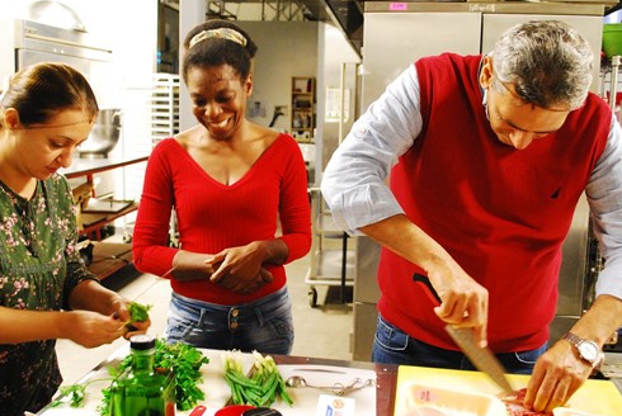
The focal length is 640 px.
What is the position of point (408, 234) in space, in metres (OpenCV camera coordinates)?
(0.22, 0.06, 1.44)

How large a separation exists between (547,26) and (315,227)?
4.24 metres

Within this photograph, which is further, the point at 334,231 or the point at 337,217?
the point at 334,231

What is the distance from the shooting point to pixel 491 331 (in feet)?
5.51

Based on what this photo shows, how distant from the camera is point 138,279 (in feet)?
19.6

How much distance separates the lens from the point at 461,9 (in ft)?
9.76

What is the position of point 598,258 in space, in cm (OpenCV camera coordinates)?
(143, 25, 318)

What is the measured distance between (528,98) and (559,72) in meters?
0.08

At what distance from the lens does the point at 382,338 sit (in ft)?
5.84

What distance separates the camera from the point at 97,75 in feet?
24.2

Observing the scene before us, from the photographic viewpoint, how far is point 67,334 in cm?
136

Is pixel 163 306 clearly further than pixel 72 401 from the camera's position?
Yes

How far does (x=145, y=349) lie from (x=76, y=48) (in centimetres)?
606

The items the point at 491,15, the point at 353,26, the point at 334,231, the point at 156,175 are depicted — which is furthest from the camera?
the point at 334,231

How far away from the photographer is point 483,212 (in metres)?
1.62

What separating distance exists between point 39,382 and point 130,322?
1.09 feet

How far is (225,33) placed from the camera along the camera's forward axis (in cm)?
188

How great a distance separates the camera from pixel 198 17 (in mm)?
2525

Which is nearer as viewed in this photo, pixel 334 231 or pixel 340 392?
pixel 340 392

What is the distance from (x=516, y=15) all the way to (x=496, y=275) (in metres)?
1.78

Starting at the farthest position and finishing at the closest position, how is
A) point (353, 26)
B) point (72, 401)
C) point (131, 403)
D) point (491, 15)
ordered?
point (353, 26)
point (491, 15)
point (72, 401)
point (131, 403)

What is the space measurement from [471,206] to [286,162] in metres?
0.59

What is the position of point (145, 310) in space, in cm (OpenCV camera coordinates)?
(-36, 22, 140)
